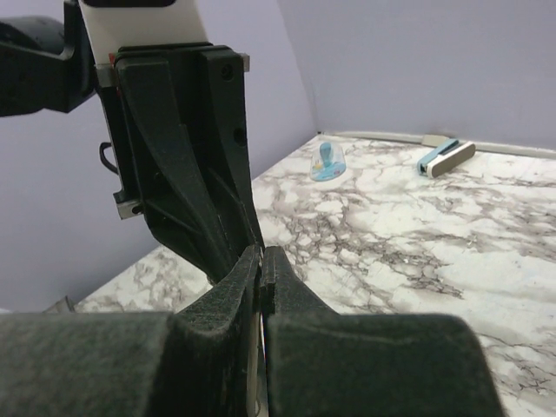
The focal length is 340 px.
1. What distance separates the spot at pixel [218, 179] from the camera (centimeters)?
18.8 cm.
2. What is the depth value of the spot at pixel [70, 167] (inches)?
25.0 in.
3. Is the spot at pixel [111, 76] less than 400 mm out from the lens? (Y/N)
Y.
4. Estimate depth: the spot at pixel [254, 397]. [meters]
0.080 m.
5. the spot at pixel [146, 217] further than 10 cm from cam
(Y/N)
Y.
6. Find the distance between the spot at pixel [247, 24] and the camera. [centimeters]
78.7 cm.
